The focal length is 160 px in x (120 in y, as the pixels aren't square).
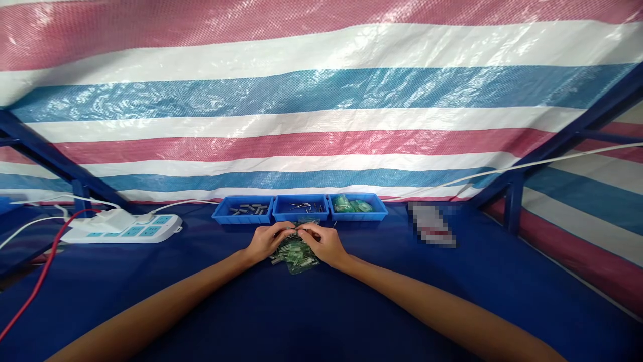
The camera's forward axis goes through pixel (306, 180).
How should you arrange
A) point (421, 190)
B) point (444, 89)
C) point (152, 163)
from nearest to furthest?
point (444, 89) → point (152, 163) → point (421, 190)

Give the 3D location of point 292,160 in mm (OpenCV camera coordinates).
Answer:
(-34, -66, 388)

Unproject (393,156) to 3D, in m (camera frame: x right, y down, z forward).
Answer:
(0.213, -0.079, 0.384)

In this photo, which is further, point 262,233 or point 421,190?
point 421,190

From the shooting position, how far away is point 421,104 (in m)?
0.303

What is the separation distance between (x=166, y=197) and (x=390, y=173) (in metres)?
0.686

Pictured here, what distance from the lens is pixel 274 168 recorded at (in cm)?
41.2

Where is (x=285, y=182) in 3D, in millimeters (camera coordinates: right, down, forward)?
(-57, 7, 435)

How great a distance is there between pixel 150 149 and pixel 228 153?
0.666ft

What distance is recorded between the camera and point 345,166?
1.344 feet

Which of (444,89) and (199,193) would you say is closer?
(444,89)

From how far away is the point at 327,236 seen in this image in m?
0.308

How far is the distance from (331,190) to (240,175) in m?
0.265

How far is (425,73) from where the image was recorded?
267 mm

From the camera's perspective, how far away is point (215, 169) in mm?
396

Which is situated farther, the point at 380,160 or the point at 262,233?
the point at 380,160

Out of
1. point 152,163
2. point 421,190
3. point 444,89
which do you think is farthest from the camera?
point 421,190

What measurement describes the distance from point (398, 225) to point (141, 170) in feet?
2.609

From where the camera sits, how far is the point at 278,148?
367 millimetres

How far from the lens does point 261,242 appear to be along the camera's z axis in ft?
0.984

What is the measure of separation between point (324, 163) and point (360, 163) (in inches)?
3.67

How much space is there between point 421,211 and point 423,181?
4.91 inches

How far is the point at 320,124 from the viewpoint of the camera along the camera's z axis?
12.80 inches
